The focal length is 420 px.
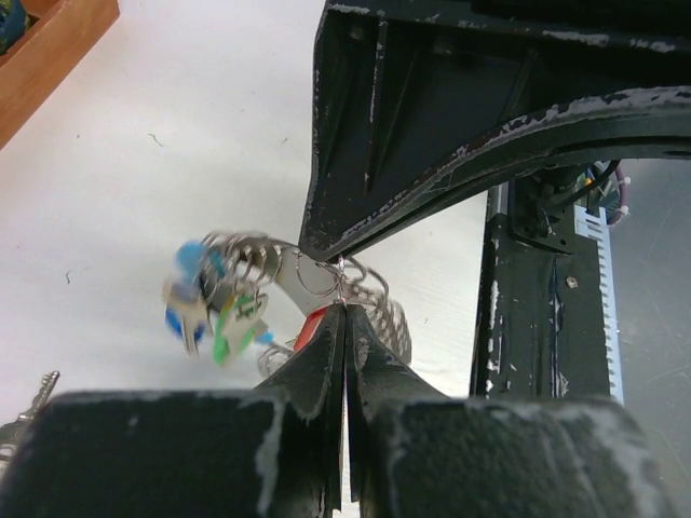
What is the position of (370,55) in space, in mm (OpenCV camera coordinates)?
(5, -59, 122)

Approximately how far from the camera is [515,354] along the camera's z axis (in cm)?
35.0

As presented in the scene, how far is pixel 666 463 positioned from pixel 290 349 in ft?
1.051

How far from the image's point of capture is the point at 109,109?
35.8 cm

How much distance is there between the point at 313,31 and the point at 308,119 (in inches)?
5.23

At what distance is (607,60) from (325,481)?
89mm

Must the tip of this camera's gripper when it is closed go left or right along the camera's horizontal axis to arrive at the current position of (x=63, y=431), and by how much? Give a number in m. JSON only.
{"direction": "left", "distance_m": 0.020}

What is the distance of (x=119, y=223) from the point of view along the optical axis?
316mm

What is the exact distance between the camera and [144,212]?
1.067ft

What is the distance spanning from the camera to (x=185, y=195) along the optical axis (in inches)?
13.40

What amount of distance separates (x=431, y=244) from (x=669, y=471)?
0.266 m

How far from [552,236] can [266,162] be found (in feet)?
0.925

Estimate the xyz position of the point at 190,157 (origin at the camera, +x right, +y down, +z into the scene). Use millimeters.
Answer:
(-138, -86, 357)

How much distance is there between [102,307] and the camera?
11.30 inches

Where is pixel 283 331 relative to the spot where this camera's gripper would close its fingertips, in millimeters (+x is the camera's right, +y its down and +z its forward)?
(-48, 35, 162)

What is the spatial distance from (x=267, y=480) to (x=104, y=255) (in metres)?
0.323

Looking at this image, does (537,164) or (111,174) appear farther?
(111,174)

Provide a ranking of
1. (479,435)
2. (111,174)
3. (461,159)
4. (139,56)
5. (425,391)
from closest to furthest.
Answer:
(479,435)
(425,391)
(461,159)
(111,174)
(139,56)

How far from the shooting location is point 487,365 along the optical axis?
1.119 feet

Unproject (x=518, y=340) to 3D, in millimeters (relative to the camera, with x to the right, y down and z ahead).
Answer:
(142, 70, 357)

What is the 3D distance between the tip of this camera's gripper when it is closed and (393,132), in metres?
0.064

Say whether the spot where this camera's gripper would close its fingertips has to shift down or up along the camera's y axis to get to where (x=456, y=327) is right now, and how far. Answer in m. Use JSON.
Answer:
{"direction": "down", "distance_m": 0.039}

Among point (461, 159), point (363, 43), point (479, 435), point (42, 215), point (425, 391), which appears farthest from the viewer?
point (42, 215)

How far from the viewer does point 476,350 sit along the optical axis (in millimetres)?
346

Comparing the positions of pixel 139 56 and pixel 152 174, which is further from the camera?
pixel 139 56

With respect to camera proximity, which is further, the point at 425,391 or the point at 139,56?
the point at 139,56

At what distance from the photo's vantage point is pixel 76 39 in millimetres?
358
